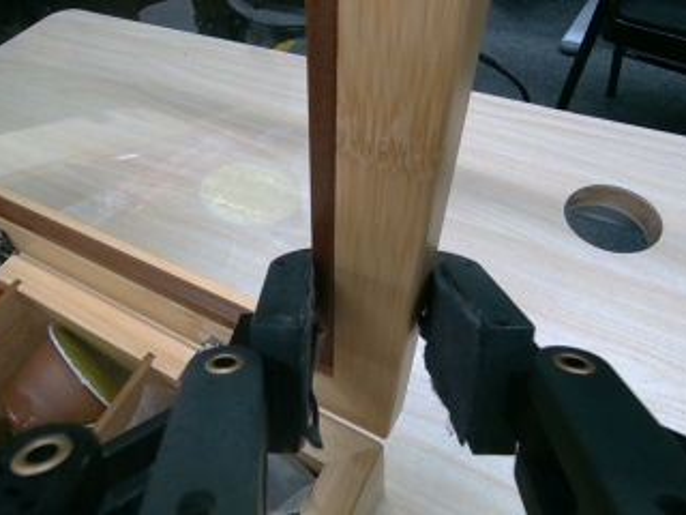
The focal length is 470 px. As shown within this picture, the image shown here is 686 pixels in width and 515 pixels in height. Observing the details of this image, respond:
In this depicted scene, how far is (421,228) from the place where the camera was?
0.077m

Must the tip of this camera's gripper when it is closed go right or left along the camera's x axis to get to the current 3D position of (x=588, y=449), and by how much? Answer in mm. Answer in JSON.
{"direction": "right", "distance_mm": 22}

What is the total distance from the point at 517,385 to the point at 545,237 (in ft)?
0.679

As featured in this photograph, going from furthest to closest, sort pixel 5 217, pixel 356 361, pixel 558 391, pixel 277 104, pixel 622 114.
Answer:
pixel 622 114
pixel 277 104
pixel 5 217
pixel 356 361
pixel 558 391

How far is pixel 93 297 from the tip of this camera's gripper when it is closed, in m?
0.111

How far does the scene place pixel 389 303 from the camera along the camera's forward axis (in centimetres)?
8.9

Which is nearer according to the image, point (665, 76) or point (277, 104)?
point (277, 104)

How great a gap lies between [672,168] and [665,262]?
7.4 centimetres

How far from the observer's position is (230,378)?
0.205 feet

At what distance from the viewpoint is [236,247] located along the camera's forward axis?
271 mm

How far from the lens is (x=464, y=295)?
82 mm

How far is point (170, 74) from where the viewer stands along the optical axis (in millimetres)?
386

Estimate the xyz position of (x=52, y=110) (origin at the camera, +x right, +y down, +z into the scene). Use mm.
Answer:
(-236, -119, 369)

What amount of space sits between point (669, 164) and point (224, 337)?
285 mm

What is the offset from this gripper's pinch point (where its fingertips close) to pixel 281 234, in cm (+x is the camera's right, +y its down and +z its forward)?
(-4.2, -2.0, 16.2)

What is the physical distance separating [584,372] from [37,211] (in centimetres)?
18.5

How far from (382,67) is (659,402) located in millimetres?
212

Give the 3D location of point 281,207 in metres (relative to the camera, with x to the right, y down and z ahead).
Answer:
(-0.038, -0.031, 0.287)

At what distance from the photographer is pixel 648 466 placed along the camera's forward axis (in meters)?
0.050

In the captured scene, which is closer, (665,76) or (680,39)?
(680,39)

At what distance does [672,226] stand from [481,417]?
24.4 centimetres

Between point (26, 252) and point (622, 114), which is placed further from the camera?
point (622, 114)

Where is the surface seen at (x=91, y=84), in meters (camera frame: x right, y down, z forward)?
(-0.214, -0.147, 0.387)

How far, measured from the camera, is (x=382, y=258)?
83 millimetres

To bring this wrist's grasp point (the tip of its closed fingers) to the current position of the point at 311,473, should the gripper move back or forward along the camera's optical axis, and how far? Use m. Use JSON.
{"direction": "forward", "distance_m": 0.022}

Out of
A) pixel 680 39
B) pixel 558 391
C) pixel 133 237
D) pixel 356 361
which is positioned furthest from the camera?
pixel 680 39

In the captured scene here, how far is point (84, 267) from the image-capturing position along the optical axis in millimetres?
165
